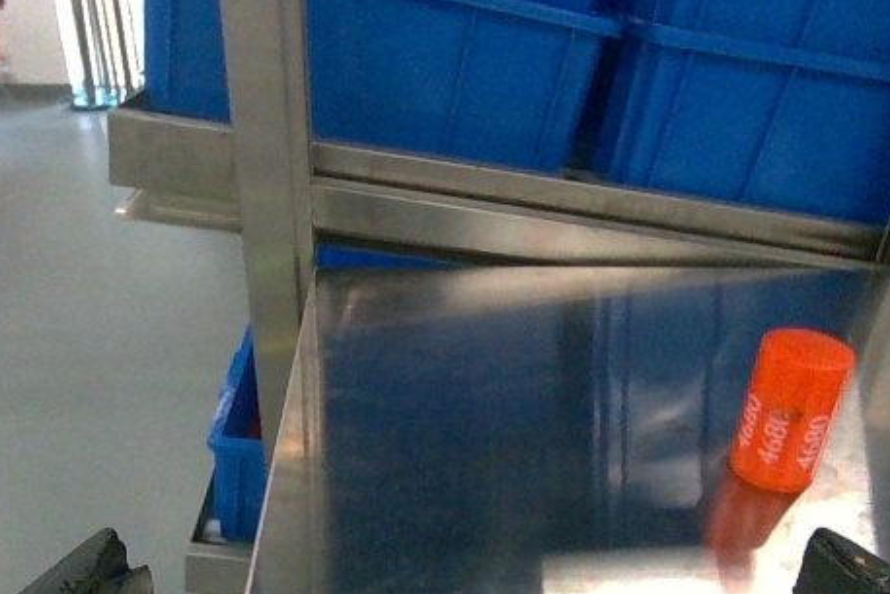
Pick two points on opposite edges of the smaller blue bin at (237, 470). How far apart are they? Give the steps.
Real size: about 22.9 cm
Edge pixels: (227, 373), (245, 539)
Size in the image = sqrt((245 - 227)^2 + (539 - 373)^2) = 167 px
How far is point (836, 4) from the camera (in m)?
0.711
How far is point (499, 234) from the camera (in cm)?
74.0
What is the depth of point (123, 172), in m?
0.736
